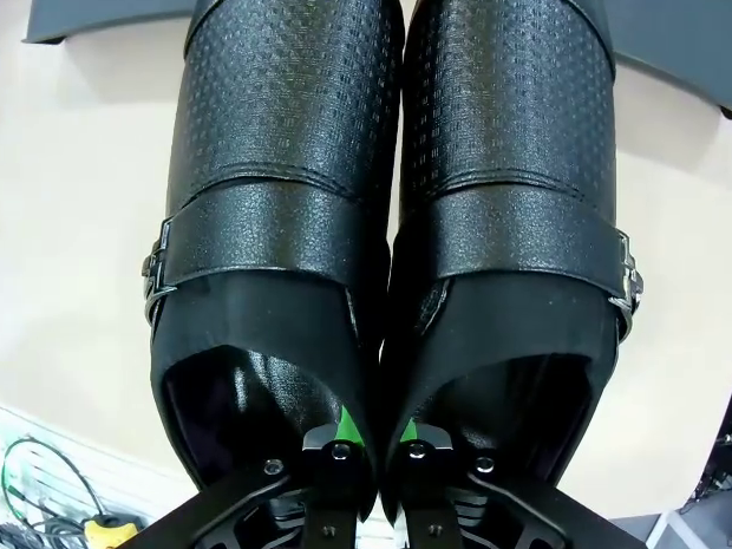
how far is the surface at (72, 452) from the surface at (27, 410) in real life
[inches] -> 8.2 in.
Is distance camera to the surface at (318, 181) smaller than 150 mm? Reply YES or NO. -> YES.
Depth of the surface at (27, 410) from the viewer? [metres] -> 0.338 m.
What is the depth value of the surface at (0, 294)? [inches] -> 12.9 in.
